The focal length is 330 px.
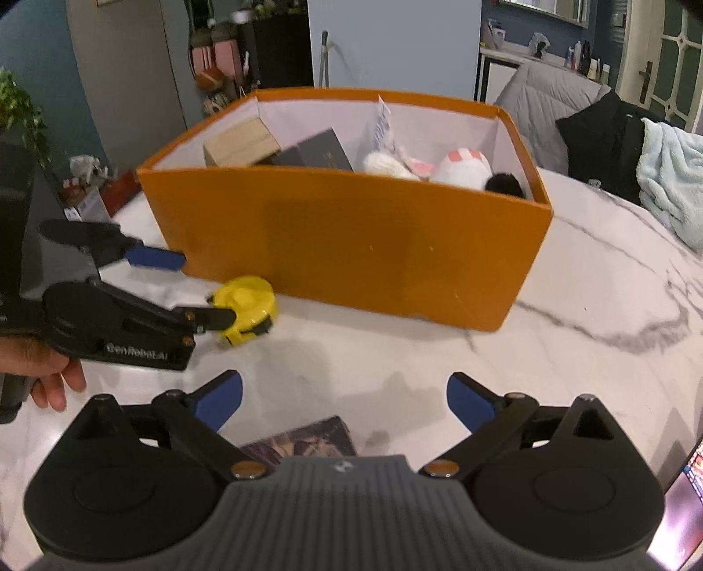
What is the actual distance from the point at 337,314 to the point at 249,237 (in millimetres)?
88

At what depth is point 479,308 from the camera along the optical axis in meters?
0.225

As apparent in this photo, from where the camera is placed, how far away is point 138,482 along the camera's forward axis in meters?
0.045

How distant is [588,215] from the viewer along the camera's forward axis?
358 mm

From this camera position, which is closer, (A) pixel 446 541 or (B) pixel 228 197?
(A) pixel 446 541

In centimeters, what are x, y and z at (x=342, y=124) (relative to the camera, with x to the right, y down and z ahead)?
(-1.1, -19.9, 33.5)

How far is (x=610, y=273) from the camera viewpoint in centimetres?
29.0

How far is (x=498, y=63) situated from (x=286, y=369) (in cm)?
185.7

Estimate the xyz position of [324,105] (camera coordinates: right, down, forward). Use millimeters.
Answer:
(-31, -218, 321)

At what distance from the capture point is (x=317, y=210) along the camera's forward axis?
0.201 m

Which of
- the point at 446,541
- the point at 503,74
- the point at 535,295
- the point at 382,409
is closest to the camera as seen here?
the point at 446,541

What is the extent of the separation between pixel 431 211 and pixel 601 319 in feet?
0.714

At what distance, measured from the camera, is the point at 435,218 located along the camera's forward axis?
186mm

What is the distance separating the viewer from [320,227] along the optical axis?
210mm

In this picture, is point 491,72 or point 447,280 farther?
point 491,72

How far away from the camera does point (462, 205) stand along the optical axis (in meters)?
0.175

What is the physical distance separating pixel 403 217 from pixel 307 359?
11.5 cm
